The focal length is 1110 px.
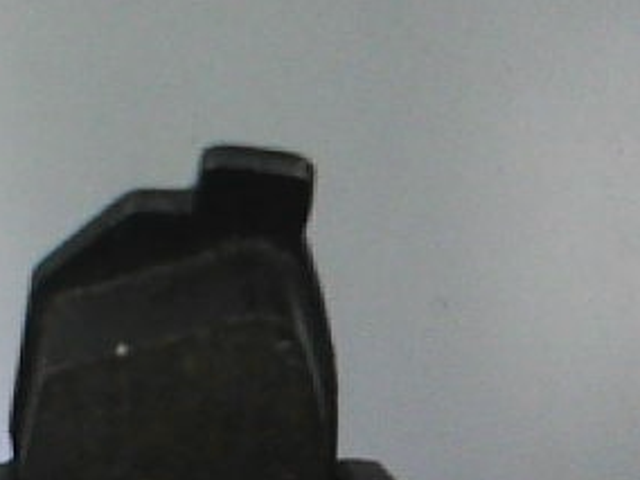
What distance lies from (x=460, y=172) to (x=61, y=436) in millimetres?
940

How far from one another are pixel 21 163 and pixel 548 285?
0.524m

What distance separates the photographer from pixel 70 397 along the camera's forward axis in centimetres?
11.0

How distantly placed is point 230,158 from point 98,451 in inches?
1.31

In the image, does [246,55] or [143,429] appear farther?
[246,55]

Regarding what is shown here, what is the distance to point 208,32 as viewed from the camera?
1.093 m

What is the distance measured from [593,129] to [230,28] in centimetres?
35.1

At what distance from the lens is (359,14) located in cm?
112.8

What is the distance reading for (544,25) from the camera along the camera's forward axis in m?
1.086

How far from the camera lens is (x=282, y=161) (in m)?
0.107

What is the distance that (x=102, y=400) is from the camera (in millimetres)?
110

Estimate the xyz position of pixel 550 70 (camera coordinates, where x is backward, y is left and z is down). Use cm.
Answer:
(-106.5, -20.8, -15.5)

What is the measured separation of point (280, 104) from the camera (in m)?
1.106

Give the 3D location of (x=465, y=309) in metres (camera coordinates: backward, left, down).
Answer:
(-1.060, -0.133, 0.065)

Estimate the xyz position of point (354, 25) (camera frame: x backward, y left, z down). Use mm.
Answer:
(-1126, -34, -213)

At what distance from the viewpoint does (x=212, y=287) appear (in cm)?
11.1

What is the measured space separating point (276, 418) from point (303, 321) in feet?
0.035

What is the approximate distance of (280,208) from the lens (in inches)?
4.29
